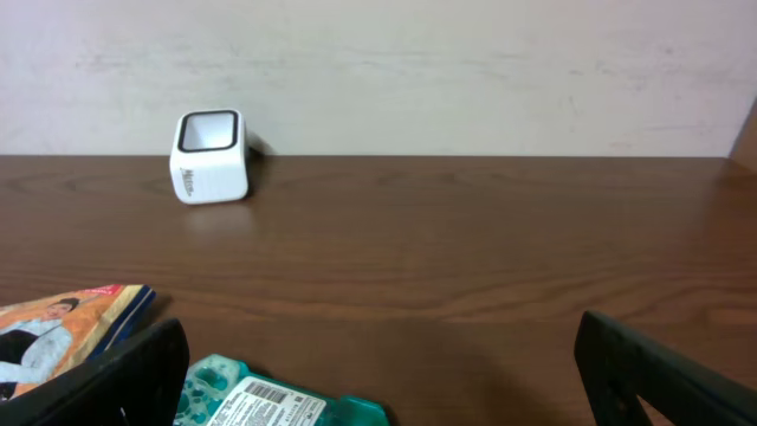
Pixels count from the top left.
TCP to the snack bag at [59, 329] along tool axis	11.7 centimeters
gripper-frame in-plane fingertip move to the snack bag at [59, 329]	20.3 centimeters to the left, then 9.9 centimeters down
